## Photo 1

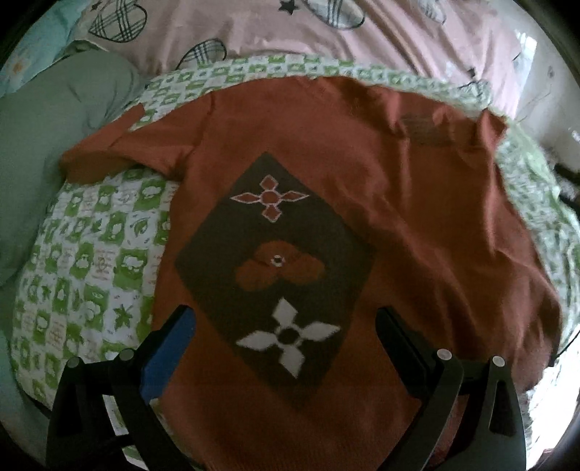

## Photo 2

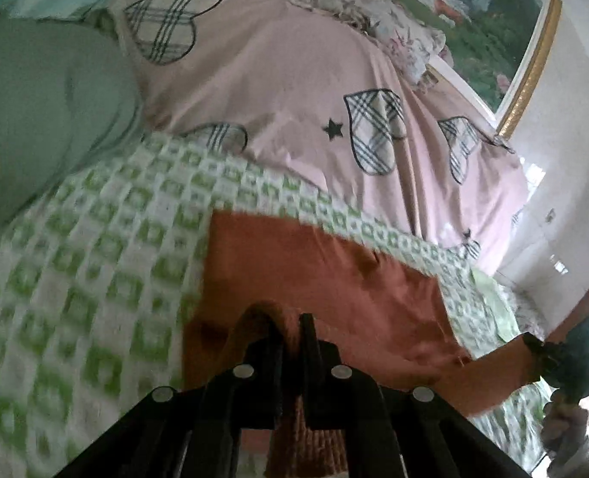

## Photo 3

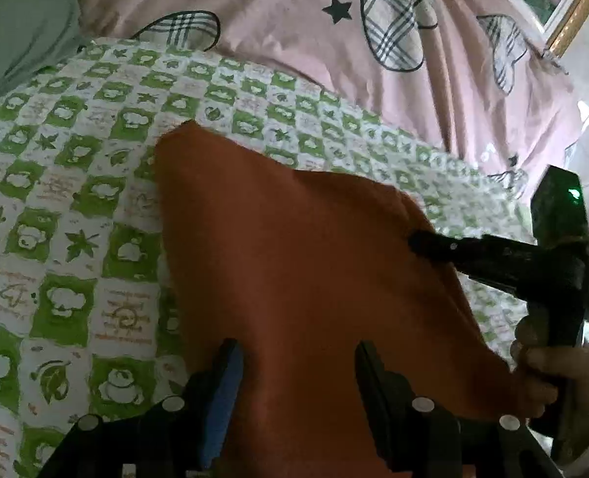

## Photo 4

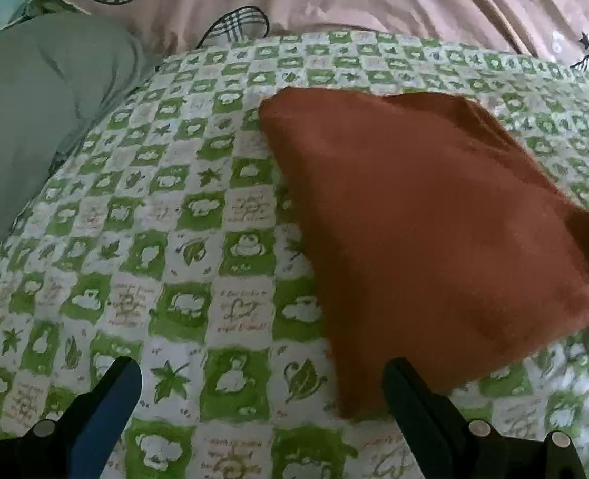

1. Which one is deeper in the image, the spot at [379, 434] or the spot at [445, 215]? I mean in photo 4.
I think the spot at [445, 215].
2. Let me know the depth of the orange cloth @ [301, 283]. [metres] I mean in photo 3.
0.188 m from the camera.
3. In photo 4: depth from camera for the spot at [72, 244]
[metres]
Estimated at 0.246 m.
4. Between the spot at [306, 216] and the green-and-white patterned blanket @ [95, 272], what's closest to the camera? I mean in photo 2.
That's the green-and-white patterned blanket @ [95, 272].
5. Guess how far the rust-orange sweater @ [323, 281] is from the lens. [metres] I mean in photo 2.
Its depth is about 0.389 m.
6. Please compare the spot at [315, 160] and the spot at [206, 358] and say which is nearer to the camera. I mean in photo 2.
Looks like the spot at [206, 358].
